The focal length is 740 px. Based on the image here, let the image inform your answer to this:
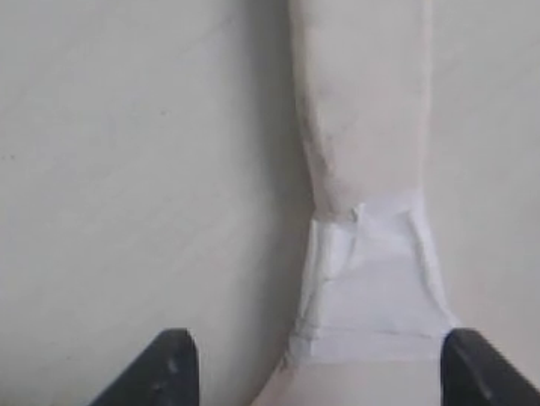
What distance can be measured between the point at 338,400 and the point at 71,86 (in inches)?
3.21

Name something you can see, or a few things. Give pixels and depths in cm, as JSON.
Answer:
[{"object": "silver ferrule", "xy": [376, 282], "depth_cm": 14.4}, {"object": "taped handle", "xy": [356, 71], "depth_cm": 13.3}]

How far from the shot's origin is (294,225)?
15.4 centimetres

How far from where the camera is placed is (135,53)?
0.144 m

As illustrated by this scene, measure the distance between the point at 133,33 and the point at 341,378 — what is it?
79 mm

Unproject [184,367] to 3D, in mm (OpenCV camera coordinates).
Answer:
(-12, 23, 106)

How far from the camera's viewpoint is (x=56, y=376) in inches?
6.34

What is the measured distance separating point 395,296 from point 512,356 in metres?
0.036

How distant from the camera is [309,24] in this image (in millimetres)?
130

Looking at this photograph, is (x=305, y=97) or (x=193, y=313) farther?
(x=193, y=313)

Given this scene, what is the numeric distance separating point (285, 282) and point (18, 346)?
0.056 metres

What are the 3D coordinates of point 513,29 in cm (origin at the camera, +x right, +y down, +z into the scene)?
(4.8, -3.4, 14.3)

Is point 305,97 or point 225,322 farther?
point 225,322

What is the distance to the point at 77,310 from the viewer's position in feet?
0.516

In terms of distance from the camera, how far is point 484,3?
0.464 ft

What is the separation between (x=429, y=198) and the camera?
0.151m

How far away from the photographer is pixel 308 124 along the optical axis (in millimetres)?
137
